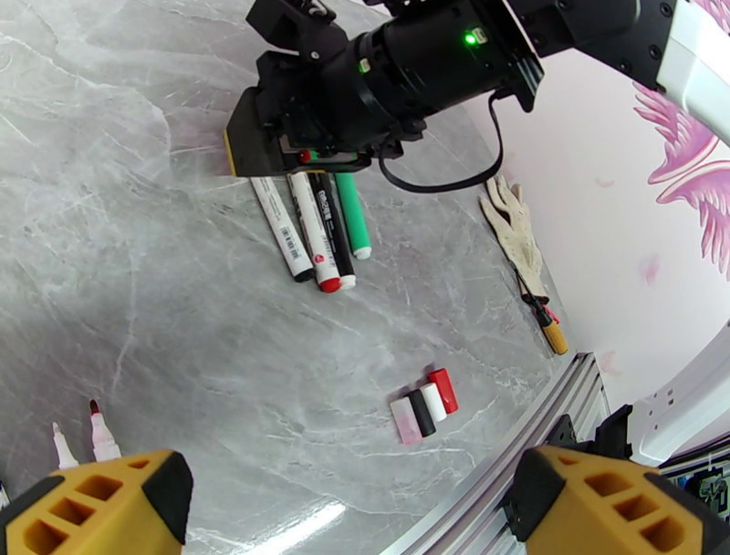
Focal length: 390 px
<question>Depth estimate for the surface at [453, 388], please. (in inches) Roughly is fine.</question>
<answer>About 13 in.</answer>
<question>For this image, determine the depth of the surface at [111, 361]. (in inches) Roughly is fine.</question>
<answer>About 7 in.</answer>
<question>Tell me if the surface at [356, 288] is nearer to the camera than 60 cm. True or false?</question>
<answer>True.</answer>
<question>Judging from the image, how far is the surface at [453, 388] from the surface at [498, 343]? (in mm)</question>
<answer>About 104 mm.</answer>
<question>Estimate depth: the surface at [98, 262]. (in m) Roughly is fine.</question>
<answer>About 0.19 m.</answer>
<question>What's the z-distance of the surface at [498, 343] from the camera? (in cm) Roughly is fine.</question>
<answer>About 41 cm.</answer>
